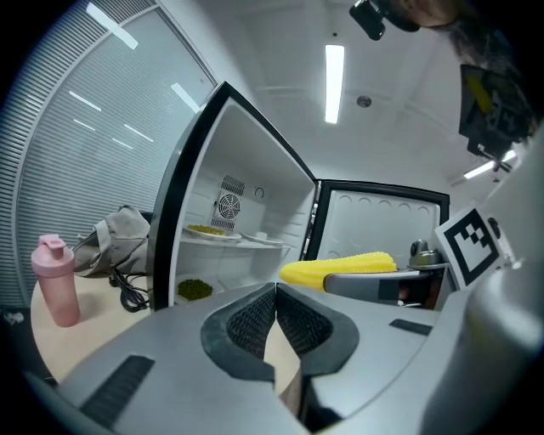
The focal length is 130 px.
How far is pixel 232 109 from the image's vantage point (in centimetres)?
17.2

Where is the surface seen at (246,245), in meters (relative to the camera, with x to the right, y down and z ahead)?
(-0.062, 0.065, 0.291)

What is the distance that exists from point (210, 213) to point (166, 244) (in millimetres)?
254

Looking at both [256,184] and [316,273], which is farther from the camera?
[256,184]

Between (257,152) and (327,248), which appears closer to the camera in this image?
(257,152)

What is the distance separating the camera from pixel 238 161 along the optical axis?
1.201 ft

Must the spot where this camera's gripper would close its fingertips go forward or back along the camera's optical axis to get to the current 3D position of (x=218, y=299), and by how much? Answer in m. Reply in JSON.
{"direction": "back", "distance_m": 0.034}

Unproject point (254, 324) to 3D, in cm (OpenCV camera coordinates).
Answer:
(-1.3, 7.5, 7.4)

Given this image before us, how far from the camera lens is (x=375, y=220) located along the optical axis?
0.312 m

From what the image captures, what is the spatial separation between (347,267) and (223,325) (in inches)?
5.03

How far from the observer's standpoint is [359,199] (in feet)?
1.132

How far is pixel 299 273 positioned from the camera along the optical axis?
0.474 ft

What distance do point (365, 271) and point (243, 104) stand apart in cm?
30.0

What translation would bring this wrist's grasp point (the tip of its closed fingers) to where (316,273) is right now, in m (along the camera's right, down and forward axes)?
(0.040, 0.008, 0.020)

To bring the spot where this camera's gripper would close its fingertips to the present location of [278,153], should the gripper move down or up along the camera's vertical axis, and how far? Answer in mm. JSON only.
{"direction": "up", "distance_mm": 210}

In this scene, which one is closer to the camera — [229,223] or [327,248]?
[327,248]

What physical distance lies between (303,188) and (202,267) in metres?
0.441

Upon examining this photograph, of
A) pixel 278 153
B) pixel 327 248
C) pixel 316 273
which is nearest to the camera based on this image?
pixel 316 273

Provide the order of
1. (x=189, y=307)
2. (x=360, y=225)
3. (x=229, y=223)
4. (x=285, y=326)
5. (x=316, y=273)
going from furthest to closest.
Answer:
1. (x=229, y=223)
2. (x=360, y=225)
3. (x=316, y=273)
4. (x=285, y=326)
5. (x=189, y=307)

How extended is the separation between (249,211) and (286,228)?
15.4 centimetres

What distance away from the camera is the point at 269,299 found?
0.093m

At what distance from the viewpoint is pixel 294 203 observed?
1.540ft

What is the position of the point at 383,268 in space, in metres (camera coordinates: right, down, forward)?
(0.123, 0.056, 0.111)

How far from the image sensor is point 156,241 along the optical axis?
0.404ft

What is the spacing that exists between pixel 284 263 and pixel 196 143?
0.426m

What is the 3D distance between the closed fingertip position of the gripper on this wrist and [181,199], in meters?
0.148

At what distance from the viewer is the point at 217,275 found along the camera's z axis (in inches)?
16.21
